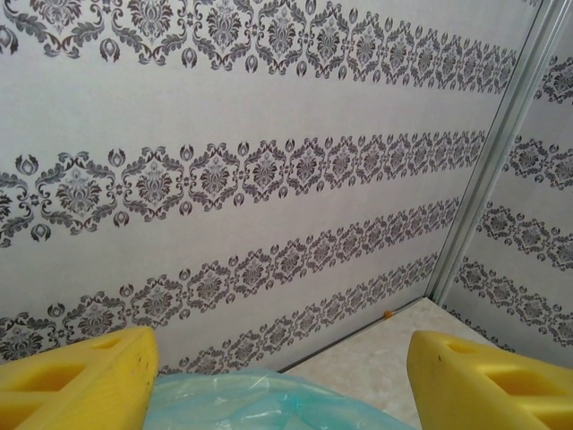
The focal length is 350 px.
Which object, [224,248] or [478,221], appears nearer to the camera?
[224,248]

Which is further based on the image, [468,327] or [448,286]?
[448,286]

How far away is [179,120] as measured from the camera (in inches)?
11.83

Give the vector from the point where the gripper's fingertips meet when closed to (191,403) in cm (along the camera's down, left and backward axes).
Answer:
(6.7, 5.0, -9.7)

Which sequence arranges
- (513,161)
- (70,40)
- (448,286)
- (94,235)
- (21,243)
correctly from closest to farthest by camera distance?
(70,40) < (21,243) < (94,235) < (513,161) < (448,286)

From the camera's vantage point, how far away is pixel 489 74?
57.3 centimetres

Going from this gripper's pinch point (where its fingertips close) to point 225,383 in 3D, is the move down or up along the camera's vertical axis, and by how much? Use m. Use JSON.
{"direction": "down", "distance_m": 0.057}

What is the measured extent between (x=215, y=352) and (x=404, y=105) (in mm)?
416

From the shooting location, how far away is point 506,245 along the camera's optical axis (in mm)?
693

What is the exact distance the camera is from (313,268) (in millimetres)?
516

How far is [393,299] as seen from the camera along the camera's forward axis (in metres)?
0.739

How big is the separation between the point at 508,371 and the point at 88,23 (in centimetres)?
28.8

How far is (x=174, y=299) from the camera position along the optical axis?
1.252ft

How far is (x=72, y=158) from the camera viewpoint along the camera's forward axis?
0.263 m

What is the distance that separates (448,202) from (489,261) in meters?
0.164

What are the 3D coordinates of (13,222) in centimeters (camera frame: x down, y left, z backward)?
(0.3, 19.7, -25.7)

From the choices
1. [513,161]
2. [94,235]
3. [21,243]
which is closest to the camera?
[21,243]

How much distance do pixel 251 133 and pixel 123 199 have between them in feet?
0.443

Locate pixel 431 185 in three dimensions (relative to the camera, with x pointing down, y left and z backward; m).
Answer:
(-0.057, -0.269, -0.623)

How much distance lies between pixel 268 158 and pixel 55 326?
0.840ft

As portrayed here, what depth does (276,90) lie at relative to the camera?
0.345 m

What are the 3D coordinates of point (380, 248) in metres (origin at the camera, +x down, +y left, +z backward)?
(0.053, -0.172, -0.609)

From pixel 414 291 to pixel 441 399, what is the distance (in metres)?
0.769

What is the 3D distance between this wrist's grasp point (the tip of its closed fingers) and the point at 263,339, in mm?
447

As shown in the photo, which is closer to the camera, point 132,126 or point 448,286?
point 132,126

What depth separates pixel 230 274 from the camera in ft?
1.371

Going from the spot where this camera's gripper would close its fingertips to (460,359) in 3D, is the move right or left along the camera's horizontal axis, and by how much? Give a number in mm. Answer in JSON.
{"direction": "right", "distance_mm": 37}
